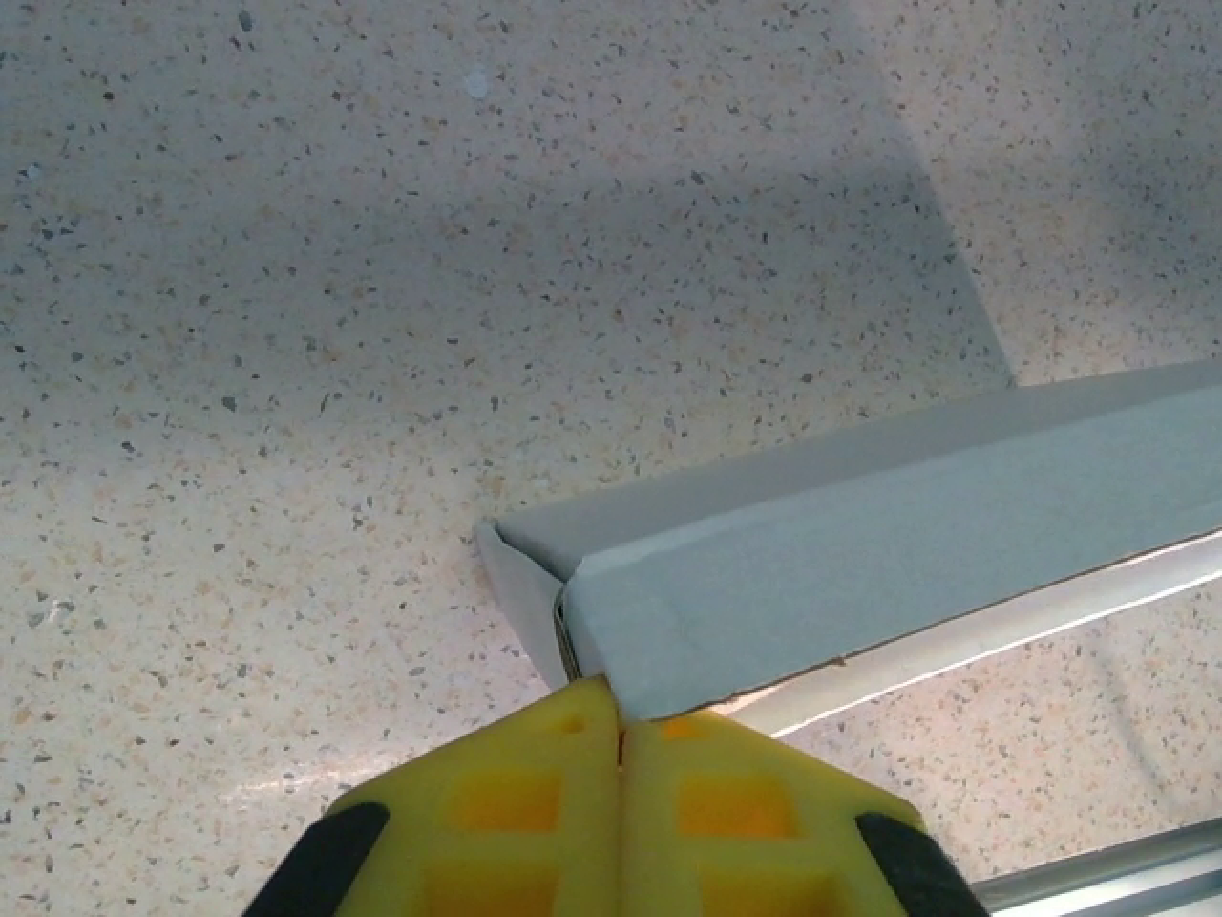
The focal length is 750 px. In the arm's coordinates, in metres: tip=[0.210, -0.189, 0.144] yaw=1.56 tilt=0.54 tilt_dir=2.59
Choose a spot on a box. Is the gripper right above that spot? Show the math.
Box: pixel (778, 587)
Spot straight below the gripper: (496, 575)
Offset right in the picture ≈ 0.022 m
Offset up in the picture ≈ 0.017 m
Picture right, in the arm's axes = (cos(yaw), sin(yaw)) = (cos(1.56), sin(1.56)) = (0.011, 1.000)
Picture up, in the arm's axes = (-sin(yaw), cos(yaw)) = (-1.000, 0.011)
Move = offset right · picture right + offset up · picture up = 0.022 · (0.011, 1.000) + 0.017 · (-1.000, 0.011) = (-0.017, 0.022) m
Target = tip + move = (0.210, -0.189) + (-0.017, 0.022) = (0.193, -0.167) m
Length of the move = √((-0.017)² + 0.022²) = 0.028 m
Lined up (within 0.02 m)? 0.028 ≥ 0.02, so no
